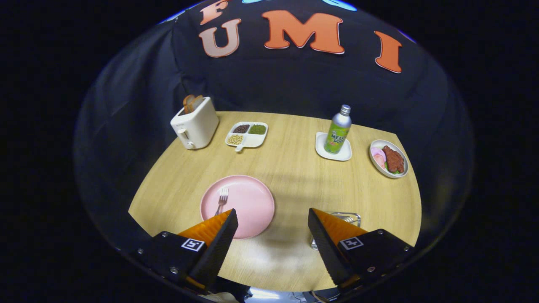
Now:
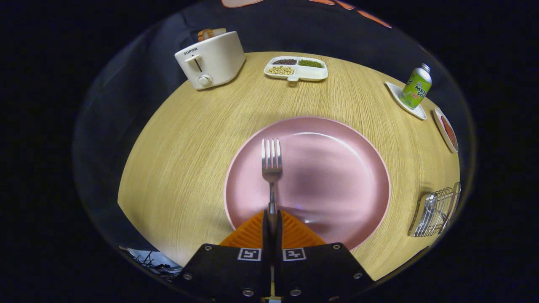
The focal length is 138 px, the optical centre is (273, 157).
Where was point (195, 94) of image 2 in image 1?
[185, 151]
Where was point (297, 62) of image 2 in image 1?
[248, 129]
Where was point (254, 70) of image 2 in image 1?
[221, 136]
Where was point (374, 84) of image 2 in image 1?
[304, 138]
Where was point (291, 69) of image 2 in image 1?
[241, 137]
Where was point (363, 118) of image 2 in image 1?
[275, 172]
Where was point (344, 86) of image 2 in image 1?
[274, 147]
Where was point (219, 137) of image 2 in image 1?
[198, 184]
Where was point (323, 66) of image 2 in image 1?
[265, 132]
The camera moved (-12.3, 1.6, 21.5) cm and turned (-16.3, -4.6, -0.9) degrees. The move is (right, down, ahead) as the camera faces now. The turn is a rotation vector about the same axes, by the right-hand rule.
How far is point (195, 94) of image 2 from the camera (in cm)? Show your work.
Same point in image 1: (185, 151)
Lens distortion: too large to triangulate
Depth ≈ 29.2 cm
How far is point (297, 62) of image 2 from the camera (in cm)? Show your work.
Same point in image 1: (248, 129)
Lens distortion: too large to triangulate
Depth ≈ 28.8 cm
